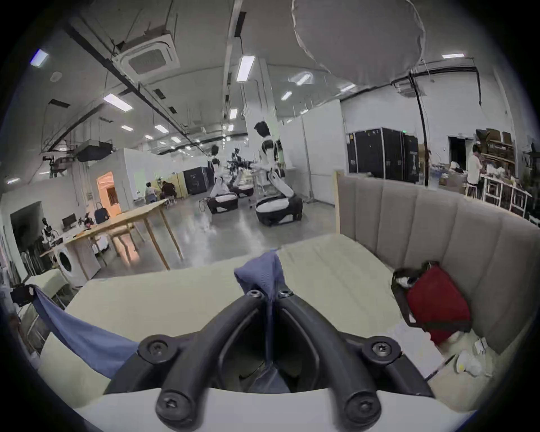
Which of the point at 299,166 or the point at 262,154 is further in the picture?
the point at 299,166

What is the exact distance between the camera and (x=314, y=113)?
236.3 cm

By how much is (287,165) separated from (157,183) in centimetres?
557.0

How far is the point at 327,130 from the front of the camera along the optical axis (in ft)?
7.322

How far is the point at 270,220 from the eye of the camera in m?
2.311

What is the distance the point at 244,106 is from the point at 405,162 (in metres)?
5.478

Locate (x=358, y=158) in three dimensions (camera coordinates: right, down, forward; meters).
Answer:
(2.263, -1.484, 3.504)

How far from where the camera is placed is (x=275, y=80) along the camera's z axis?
544.5 centimetres

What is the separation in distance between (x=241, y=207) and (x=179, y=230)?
150.6 cm

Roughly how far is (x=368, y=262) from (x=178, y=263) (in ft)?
6.698

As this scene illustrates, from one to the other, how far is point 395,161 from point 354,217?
3552 millimetres

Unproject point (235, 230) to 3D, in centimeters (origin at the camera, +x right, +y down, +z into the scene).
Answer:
(-55.2, 22.3, 252.5)

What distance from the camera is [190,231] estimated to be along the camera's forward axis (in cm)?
285.8

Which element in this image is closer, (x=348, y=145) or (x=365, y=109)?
(x=348, y=145)

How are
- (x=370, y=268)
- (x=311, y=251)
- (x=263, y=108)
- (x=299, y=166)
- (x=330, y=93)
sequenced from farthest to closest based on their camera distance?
1. (x=330, y=93)
2. (x=263, y=108)
3. (x=299, y=166)
4. (x=311, y=251)
5. (x=370, y=268)

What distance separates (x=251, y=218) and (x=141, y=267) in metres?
2.038

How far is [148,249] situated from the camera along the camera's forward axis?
2281mm

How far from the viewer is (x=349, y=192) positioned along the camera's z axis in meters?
0.754

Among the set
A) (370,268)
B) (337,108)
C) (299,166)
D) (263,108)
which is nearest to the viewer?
(370,268)

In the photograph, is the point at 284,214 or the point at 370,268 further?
the point at 284,214

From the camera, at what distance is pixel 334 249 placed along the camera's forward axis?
0.756m

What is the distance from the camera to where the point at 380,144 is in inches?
108.06

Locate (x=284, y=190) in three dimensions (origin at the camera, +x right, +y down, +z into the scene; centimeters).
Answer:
(21.5, -38.9, 235.3)
